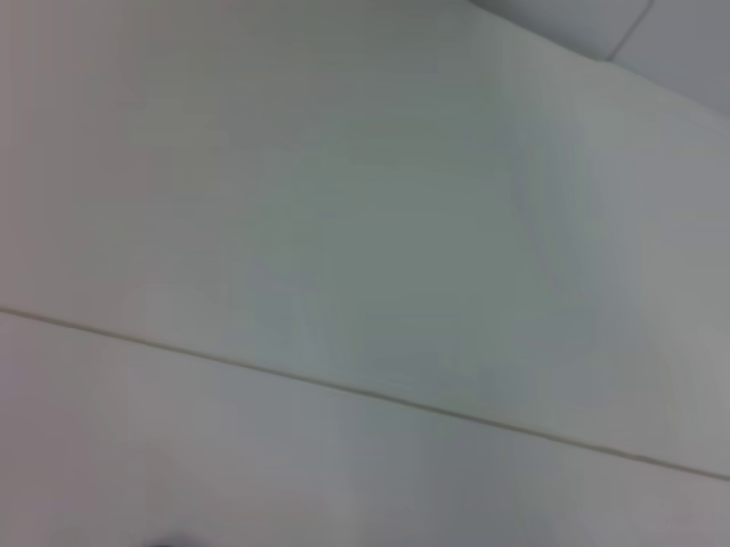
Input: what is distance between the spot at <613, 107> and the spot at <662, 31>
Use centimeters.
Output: I'd say 15.5 centimeters.
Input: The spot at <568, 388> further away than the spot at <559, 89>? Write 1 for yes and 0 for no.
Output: 0
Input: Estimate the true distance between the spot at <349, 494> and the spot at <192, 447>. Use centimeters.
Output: About 7.0 centimeters, straight-line.
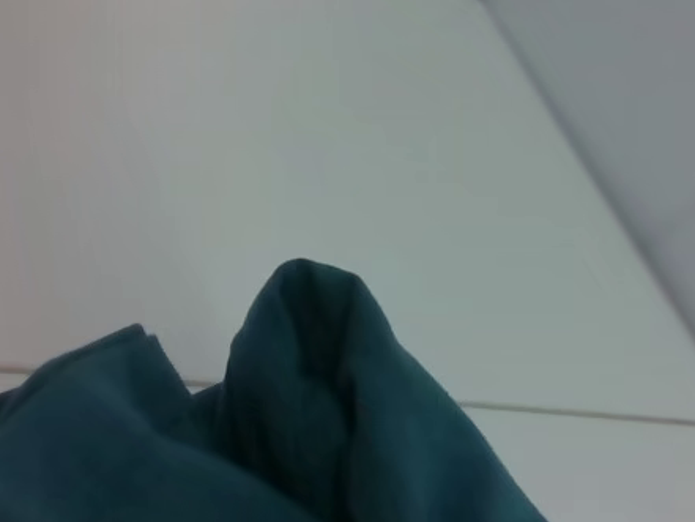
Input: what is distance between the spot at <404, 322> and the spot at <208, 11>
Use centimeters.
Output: I'd say 26.8 centimeters.
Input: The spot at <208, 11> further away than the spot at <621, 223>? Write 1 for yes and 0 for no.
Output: 0
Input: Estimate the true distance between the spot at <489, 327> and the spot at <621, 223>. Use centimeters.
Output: About 35.3 centimeters, straight-line.
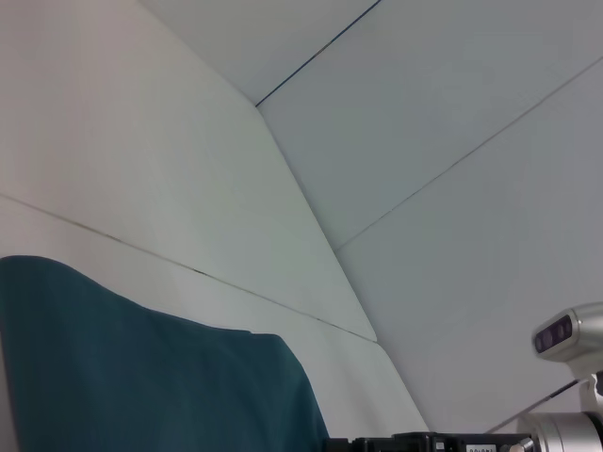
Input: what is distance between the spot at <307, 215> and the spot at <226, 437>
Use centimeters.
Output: I'd say 64.5 centimeters.
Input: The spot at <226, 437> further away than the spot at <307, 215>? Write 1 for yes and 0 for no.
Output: 0
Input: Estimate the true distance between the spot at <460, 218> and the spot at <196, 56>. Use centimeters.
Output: About 55.1 centimeters, straight-line.
